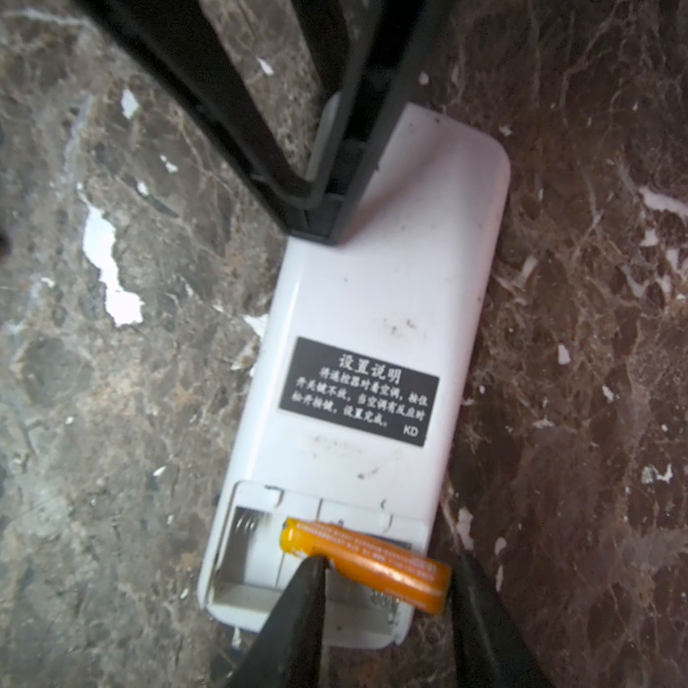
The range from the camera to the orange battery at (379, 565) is 90 mm.
